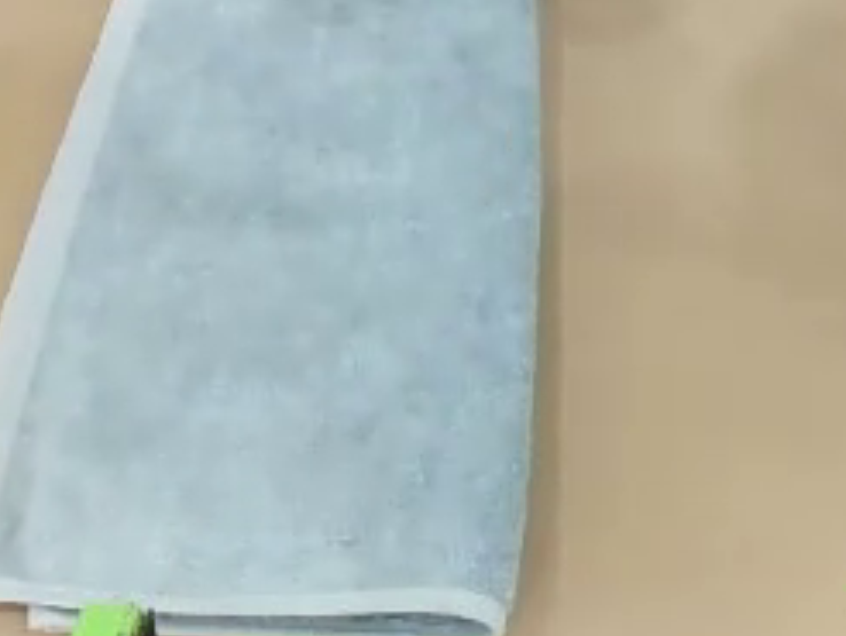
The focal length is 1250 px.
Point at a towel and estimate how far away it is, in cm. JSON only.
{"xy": [256, 400], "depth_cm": 40.9}
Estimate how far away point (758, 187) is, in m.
0.481
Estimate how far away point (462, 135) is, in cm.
47.9
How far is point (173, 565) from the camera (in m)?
0.373
